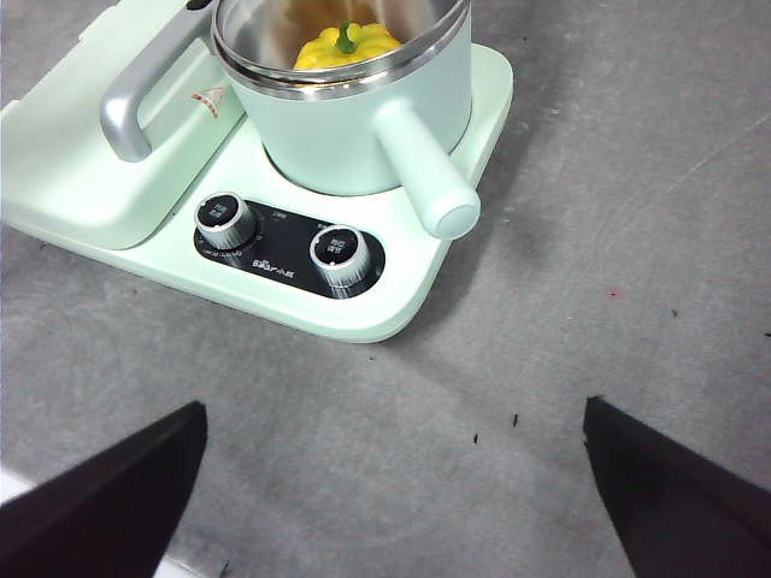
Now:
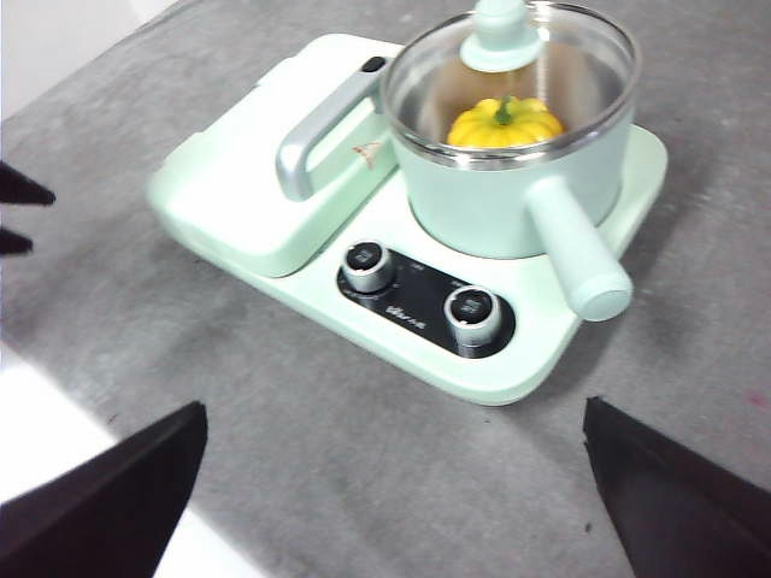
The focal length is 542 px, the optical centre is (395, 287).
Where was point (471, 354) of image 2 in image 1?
[344, 295]
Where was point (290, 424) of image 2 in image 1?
[171, 400]
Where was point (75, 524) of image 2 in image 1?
on the gripper
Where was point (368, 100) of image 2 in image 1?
[199, 40]
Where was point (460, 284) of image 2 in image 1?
[324, 226]
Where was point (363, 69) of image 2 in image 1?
[188, 7]
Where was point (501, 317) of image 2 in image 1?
[369, 252]
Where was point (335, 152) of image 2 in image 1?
[170, 102]
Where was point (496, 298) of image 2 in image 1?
[361, 233]
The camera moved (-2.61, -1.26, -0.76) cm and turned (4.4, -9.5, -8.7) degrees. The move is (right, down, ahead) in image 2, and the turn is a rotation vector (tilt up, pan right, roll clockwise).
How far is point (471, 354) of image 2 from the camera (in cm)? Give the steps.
Match in image 1: (344, 295)
Lens distortion: small
Corrected for the turn = (344, 295) rotated by (-4.4, 9.5, 8.7) degrees = (430, 336)
Parallax in x = 430 − 471 = -41 px
Pixels from centre = 430 − 395 = 35 px
Depth = (focal length × move right − pixels from centre × move ahead) ÷ parallax = (542 × (-2.61) − 35 × (-0.76)) ÷ (-41) = (-1414.62 − (-26.6)) ÷ (-41) = -1388.02 ÷ (-41) = 33.9 cm
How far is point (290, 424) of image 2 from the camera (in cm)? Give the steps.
Match in image 1: (171, 400)
Lens distortion: small
Corrected for the turn = (171, 400) rotated by (-4.4, 9.5, 8.7) degrees = (251, 409)
Parallax in x = 251 − 290 = -39 px
Pixels from centre = 251 − 395 = -144 px
Depth = (focal length × move right − pixels from centre × move ahead) ÷ parallax = (542 × (-2.61) − (-144) × (-0.76)) ÷ (-39) = (-1414.62 − 109.44) ÷ (-39) = -1524.06 ÷ (-39) = 39.1 cm
